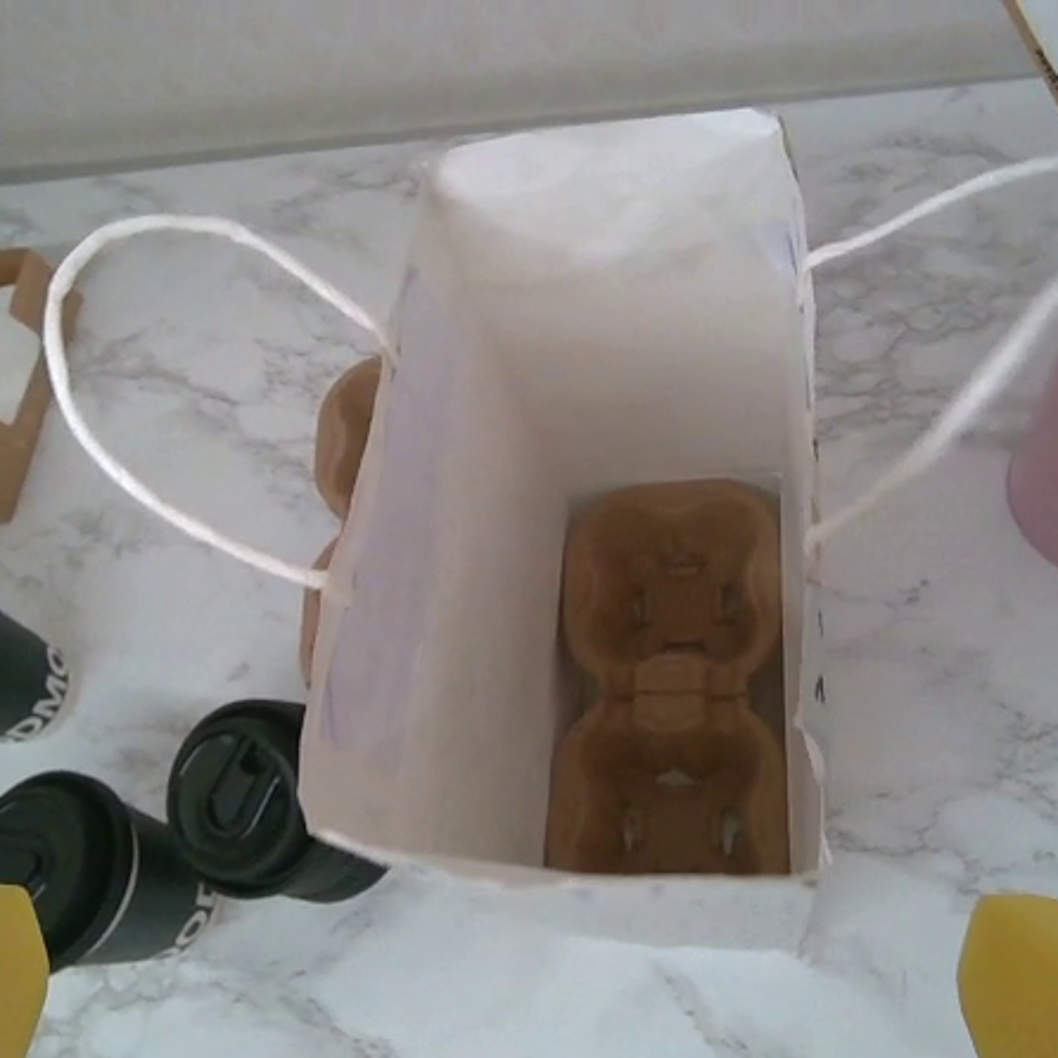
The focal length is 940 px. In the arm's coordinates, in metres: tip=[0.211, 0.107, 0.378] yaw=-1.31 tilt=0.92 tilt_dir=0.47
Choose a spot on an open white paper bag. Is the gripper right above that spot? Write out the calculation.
Open white paper bag: pixel (568, 285)
Where the gripper would land: (729, 1020)
Offset right in the image ≈ -0.017 m
Offset up in the image ≈ 0.227 m
Image right, in the arm's axes = (cos(yaw), sin(yaw)) = (cos(-1.31), sin(-1.31)) = (0.258, -0.966)
Image up, in the arm's axes = (-sin(yaw), cos(yaw)) = (0.966, 0.258)
Move = offset right × image right + offset up × image up = -0.017 × (0.258, -0.966) + 0.227 × (0.966, 0.258) = (0.215, 0.075) m
Goal = tip + move = (0.211, 0.107) + (0.215, 0.075) = (0.426, 0.182) m
Distance to move = √(0.215² + 0.075²) = 0.228 m
Lined up (within 0.02 m)? 0.228 ≥ 0.02, so no
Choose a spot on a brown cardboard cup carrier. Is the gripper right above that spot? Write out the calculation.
Brown cardboard cup carrier: pixel (667, 677)
Where the gripper would land: (729, 1020)
Offset right in the image ≈ -0.010 m
Offset up in the image ≈ 0.145 m
Image right, in the arm's axes = (cos(yaw), sin(yaw)) = (cos(-1.31), sin(-1.31)) = (0.258, -0.966)
Image up, in the arm's axes = (-sin(yaw), cos(yaw)) = (0.966, 0.258)
Move = offset right × image right + offset up × image up = -0.010 × (0.258, -0.966) + 0.145 × (0.966, 0.258) = (0.137, 0.047) m
Goal = tip + move = (0.211, 0.107) + (0.137, 0.047) = (0.348, 0.154) m
Distance to move = √(0.137² + 0.047²) = 0.145 m
Lined up (within 0.02 m)? 0.145 ≥ 0.02, so no
